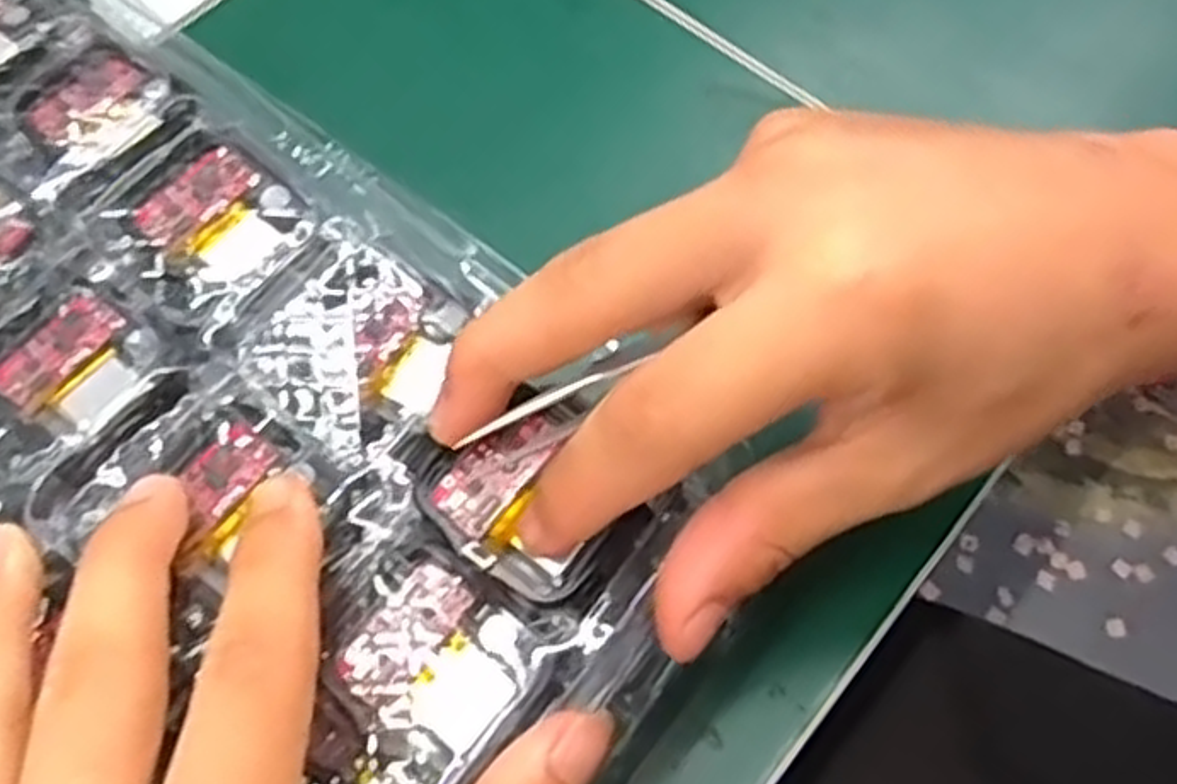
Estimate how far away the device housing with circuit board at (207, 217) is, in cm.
26.2
